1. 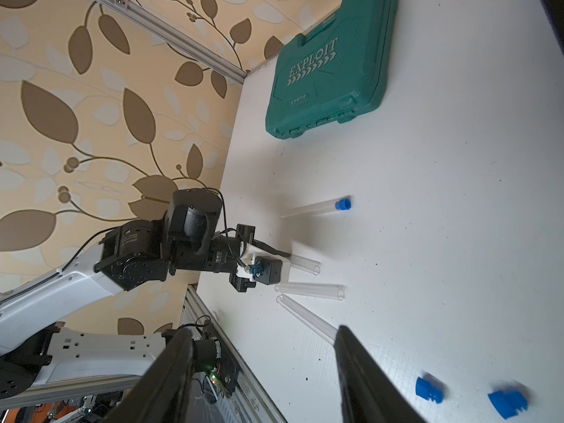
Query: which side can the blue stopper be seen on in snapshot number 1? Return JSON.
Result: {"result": "right"}
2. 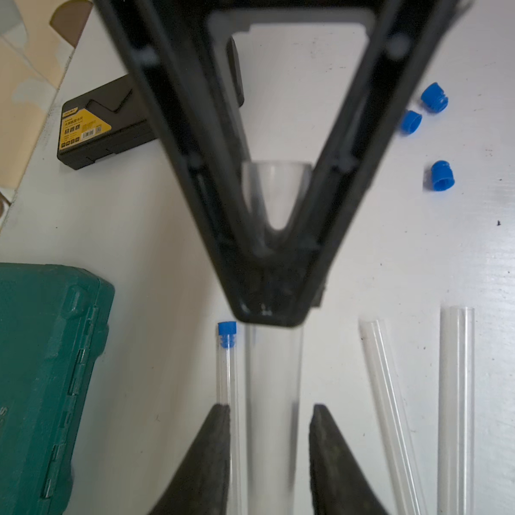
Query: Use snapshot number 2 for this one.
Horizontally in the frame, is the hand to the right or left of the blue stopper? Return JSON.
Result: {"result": "left"}
